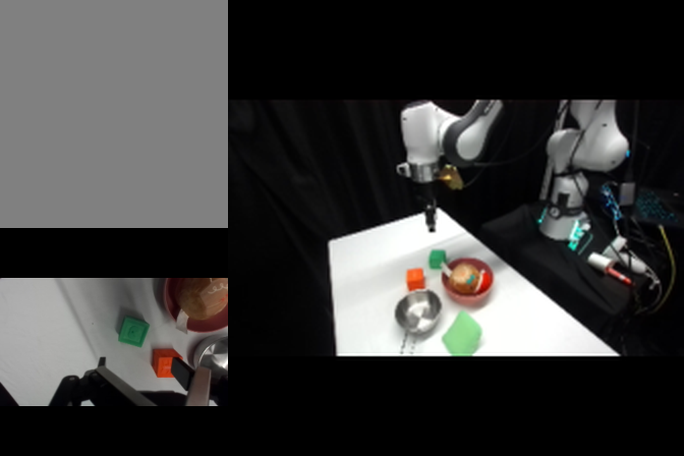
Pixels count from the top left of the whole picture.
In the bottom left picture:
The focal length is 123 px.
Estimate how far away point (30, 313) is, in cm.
32.1
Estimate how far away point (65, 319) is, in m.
0.32
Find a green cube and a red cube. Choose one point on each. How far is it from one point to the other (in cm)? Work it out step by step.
Green cube: at (133, 331), depth ≈ 27.6 cm
Red cube: at (164, 361), depth ≈ 29.2 cm
Gap across the image ≈ 10.3 cm
Depth gap = 29.2 − 27.6 = 1.6 cm
Straight-line distance = √(gap across the image² + depth gap²) = √(10.3² + 1.6²) = 10.4 cm
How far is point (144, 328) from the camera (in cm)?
27.6
